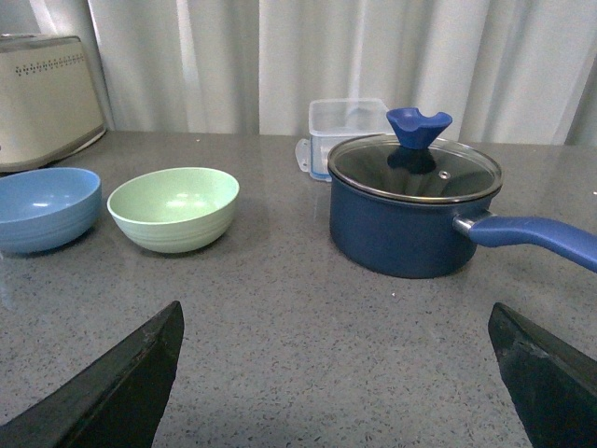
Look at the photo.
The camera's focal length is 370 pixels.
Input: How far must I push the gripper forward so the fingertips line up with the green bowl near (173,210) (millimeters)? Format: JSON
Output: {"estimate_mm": 309}
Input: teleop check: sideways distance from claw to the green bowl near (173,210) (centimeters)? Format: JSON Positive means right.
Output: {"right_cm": -15.6}
